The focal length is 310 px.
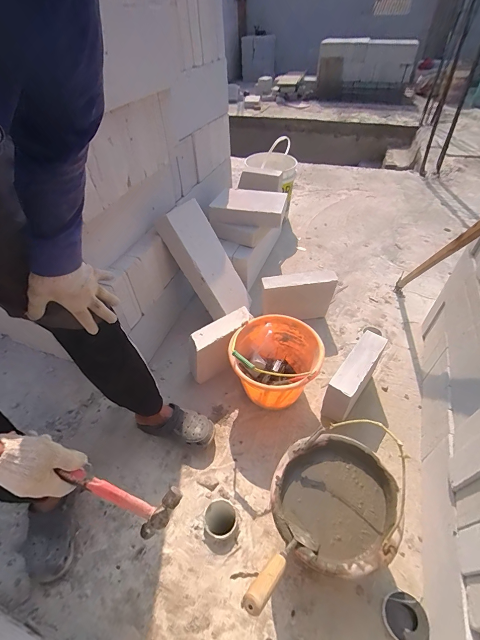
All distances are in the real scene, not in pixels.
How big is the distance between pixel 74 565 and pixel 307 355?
862mm

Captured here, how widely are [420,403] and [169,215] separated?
1.06 metres

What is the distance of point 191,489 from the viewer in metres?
0.87

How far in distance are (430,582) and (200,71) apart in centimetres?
169.7

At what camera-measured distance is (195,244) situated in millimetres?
1088

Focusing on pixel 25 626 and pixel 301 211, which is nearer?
pixel 25 626

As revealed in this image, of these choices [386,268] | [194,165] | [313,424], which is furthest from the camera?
[386,268]

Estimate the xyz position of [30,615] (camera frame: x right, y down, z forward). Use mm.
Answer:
(-466, 658, 684)

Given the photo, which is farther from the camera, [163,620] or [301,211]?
[301,211]

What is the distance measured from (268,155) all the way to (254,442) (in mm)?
1375

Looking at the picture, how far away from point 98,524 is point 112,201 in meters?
0.85

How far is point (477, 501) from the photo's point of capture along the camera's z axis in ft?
1.90

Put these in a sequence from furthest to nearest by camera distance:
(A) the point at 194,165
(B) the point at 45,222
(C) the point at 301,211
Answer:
(C) the point at 301,211 → (A) the point at 194,165 → (B) the point at 45,222

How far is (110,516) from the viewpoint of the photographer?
82.7 centimetres

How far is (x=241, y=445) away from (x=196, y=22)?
144.0cm

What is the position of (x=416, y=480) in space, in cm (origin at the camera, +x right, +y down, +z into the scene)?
(50.1, 45.5, 86.8)

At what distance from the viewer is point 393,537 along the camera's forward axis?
0.62 meters

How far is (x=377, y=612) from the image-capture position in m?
0.68

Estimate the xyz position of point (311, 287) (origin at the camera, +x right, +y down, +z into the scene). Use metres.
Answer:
(0.282, -0.129, 1.215)

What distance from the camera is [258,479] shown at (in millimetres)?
886

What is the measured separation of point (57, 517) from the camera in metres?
0.78

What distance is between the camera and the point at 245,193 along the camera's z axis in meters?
1.41

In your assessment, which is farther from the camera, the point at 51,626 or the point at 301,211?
the point at 301,211
